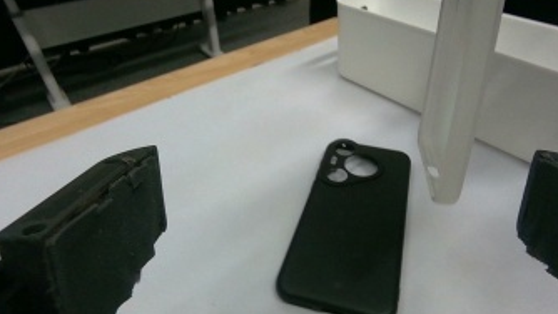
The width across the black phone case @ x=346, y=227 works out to 8 centimeters.
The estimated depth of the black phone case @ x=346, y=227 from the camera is 26 centimeters.
